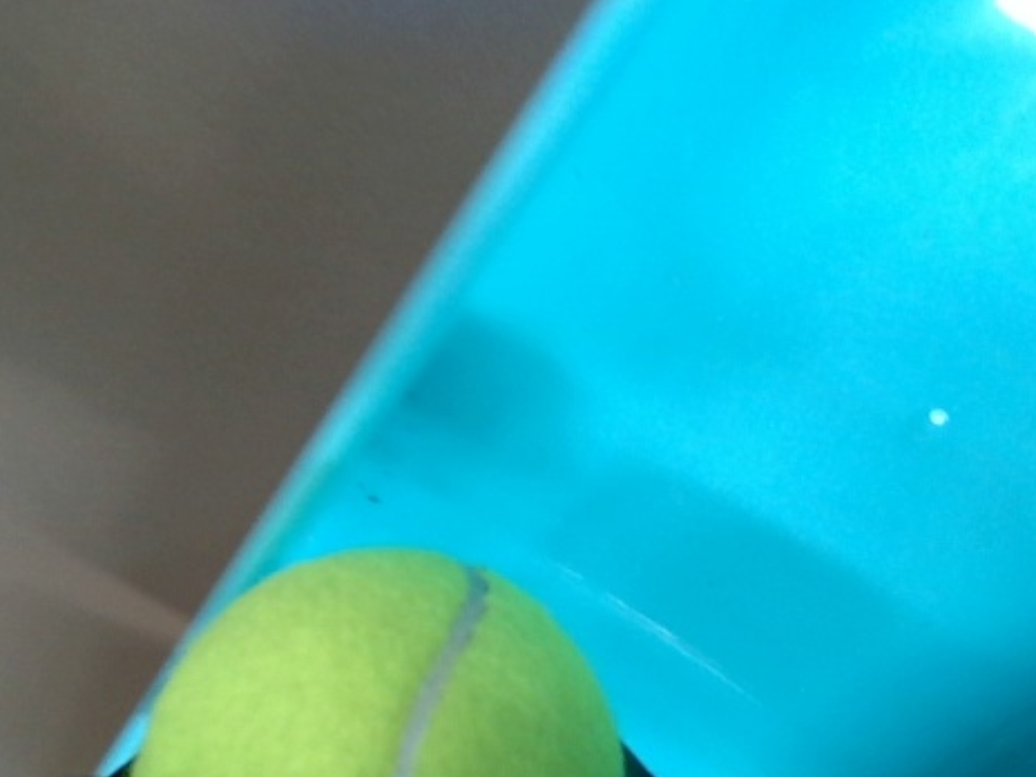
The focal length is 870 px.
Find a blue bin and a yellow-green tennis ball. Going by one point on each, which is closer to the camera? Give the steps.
Blue bin: pixel (778, 360), depth ≈ 21.2 cm
Yellow-green tennis ball: pixel (380, 758), depth ≈ 9.8 cm
Comparison: 9.8 < 21.2
Closer to the camera: yellow-green tennis ball
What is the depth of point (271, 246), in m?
0.219
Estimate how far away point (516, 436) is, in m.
0.233
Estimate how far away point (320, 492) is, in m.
0.250
